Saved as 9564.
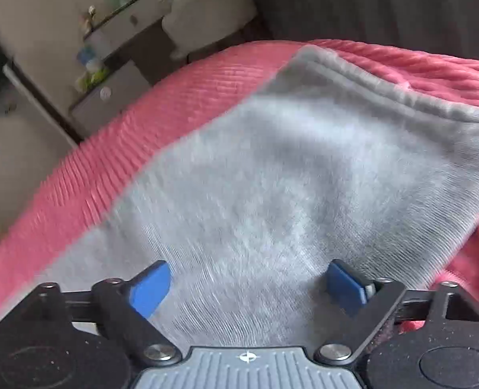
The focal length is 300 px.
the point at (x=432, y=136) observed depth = 6.3 in
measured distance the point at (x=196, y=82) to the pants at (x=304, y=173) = 13.8 in
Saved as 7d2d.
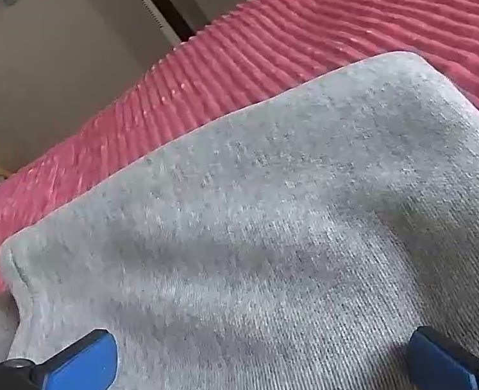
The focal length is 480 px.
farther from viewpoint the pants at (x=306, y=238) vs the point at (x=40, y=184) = the point at (x=40, y=184)
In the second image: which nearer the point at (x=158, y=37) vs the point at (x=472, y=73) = the point at (x=472, y=73)
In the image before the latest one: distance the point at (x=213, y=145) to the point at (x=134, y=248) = 4.3 in
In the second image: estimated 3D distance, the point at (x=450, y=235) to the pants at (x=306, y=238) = 2.3 in
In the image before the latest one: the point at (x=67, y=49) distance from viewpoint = 54.4 in
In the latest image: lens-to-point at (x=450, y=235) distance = 6.2 in
